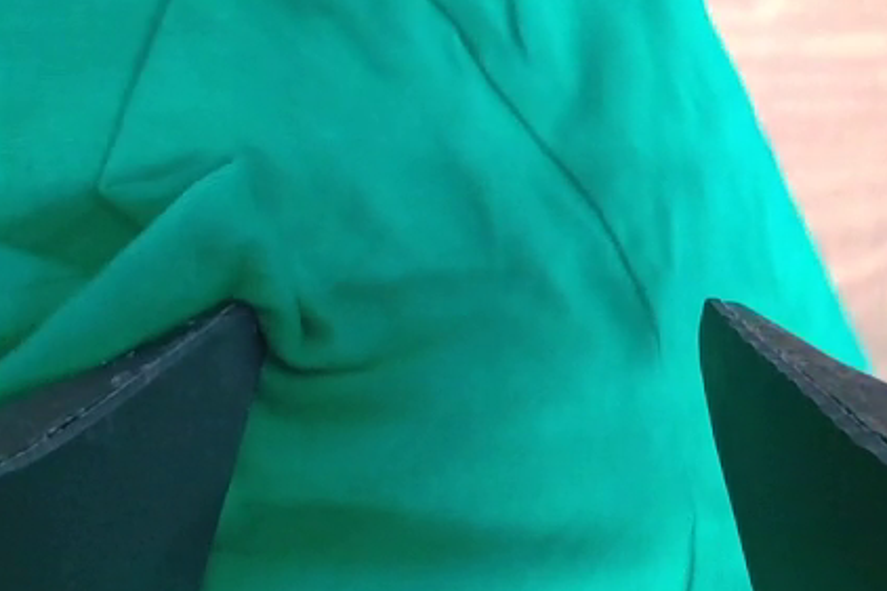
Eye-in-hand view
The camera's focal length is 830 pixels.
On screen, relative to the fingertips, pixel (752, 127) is higher.
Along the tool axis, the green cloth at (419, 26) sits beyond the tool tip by 0.050 m.
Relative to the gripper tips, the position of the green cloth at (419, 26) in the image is higher.
